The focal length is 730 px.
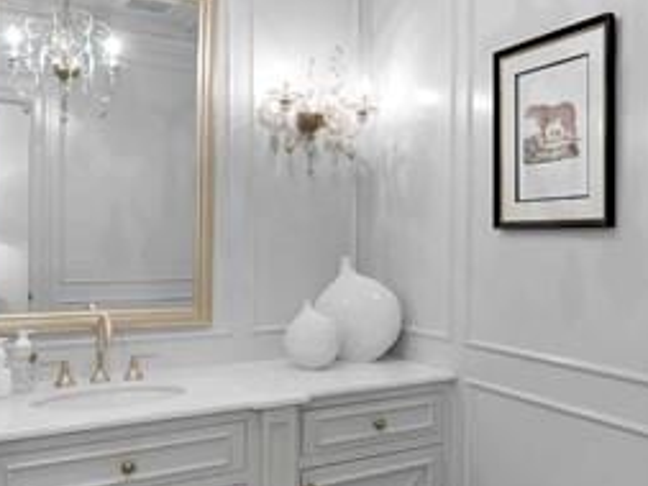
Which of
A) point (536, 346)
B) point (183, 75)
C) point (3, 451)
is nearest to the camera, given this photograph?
point (3, 451)

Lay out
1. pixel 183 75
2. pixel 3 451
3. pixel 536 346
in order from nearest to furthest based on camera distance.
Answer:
pixel 3 451, pixel 536 346, pixel 183 75

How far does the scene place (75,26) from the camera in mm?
2579

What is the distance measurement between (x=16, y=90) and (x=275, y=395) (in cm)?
131

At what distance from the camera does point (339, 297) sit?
2.78 m

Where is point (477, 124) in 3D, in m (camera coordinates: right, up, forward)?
(0.54, 0.41, 2.50)

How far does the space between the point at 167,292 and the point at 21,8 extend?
1067 millimetres

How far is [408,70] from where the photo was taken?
287 cm

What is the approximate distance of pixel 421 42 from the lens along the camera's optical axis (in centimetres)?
280

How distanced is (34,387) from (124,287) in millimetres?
445

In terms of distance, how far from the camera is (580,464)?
2047mm

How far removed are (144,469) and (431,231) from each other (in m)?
1.31

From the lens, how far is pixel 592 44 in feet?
6.56

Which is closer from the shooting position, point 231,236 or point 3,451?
point 3,451

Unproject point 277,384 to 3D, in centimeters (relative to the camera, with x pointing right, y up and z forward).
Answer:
(-14, -47, 241)

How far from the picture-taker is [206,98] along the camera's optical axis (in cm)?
277

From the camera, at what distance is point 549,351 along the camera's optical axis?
2.16 m

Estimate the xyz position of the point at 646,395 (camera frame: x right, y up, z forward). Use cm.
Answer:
(85, -40, 184)

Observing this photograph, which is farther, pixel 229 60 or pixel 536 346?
pixel 229 60

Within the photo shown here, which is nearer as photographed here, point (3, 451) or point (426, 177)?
point (3, 451)

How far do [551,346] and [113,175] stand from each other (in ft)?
5.25

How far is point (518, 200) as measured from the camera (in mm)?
2287

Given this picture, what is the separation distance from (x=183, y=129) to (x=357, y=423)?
48.8 inches
